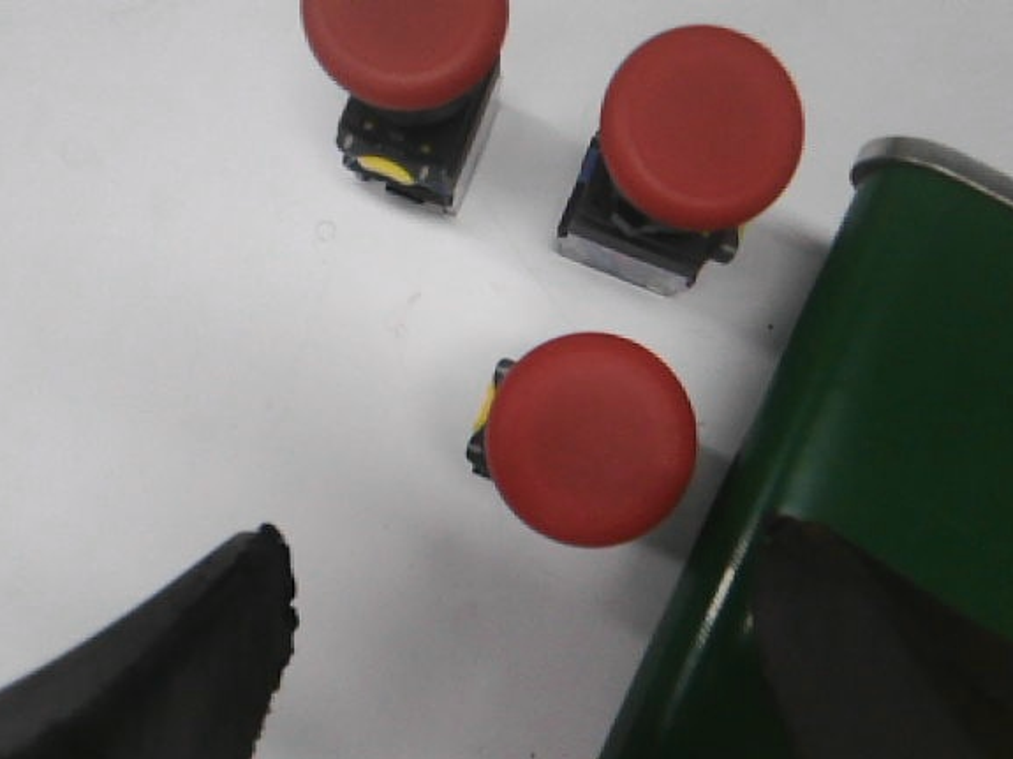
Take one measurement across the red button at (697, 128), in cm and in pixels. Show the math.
Real size ~ 3.8 cm
Endpoints: (601, 128), (802, 128)
Apparent size = 802 - 601 = 201 px
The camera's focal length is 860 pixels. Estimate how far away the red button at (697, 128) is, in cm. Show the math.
Distance = focal length * real size / apparent size = 860 * 3.8 / 201 = 16.3 cm
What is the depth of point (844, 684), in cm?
9.6
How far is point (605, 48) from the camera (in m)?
0.240
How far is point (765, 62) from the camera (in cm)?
16.3
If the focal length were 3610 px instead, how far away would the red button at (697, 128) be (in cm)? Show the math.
Distance = focal length * real size / apparent size = 3610 * 3.8 / 201 = 68.2 cm
